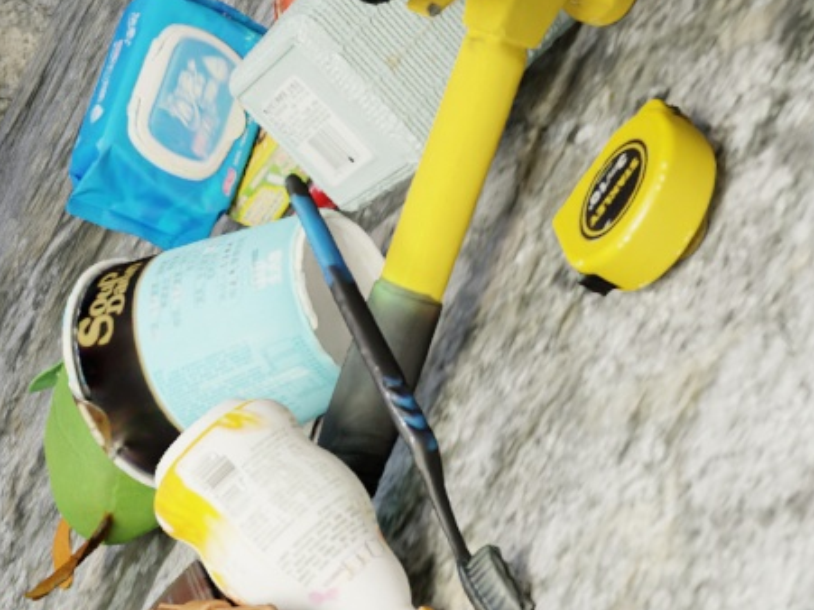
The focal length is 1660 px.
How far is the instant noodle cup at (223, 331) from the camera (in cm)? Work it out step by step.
Opposite edges: (61, 339), (384, 262)
True span: about 14.5 cm
Span in the image = sqrt((384 - 61)^2 + (339 - 262)^2) = 332 px
Distance from the camera = focal length * true span / span in the image = 1660 * 14.5 / 332 = 72.5 cm
